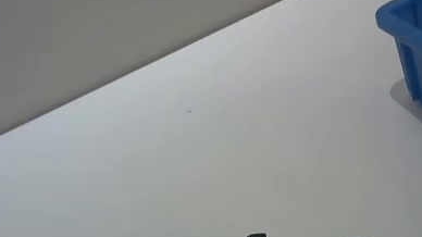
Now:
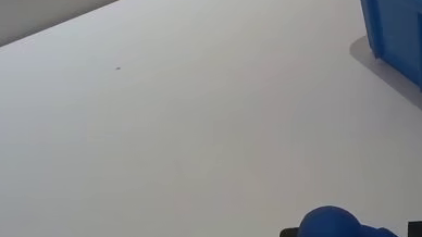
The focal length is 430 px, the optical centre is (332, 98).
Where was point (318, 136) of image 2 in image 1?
[364, 173]
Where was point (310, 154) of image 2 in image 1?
[358, 190]
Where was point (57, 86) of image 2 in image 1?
[140, 128]
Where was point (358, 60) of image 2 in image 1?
[397, 101]
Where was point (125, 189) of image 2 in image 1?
[204, 220]
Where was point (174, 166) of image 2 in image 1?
[243, 200]
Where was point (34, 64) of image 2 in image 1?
[119, 108]
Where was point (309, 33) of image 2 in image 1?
[354, 76]
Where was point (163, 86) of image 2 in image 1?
[229, 127]
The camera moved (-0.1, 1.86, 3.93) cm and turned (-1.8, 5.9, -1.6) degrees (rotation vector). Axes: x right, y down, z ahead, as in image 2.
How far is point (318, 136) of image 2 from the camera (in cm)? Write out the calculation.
Same point in image 1: (364, 173)
Lens distortion: small
Corrected for the turn = (364, 173) rotated by (1.8, -5.9, 1.6) degrees = (318, 159)
Shift in y = 159 − 136 = 23 px
Pixels from centre = 159 − 98 = 61 px
Depth = (focal length × move down − pixels from centre × move ahead) ÷ shift = (430 × 1.86 − 61 × 3.93) ÷ 23 = (799.8 − 239.73) ÷ 23 = 560.07 ÷ 23 = 24.4 cm
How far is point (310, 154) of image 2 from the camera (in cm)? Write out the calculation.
Same point in image 1: (358, 190)
Lens distortion: small
Corrected for the turn = (358, 190) rotated by (1.8, -5.9, 1.6) degrees = (311, 176)
Shift in y = 176 − 154 = 22 px
Pixels from centre = 176 − 98 = 78 px
Depth = (focal length × move down − pixels from centre × move ahead) ÷ shift = (430 × 1.86 − 78 × 3.93) ÷ 22 = (799.8 − 306.54) ÷ 22 = 493.26 ÷ 22 = 22.4 cm
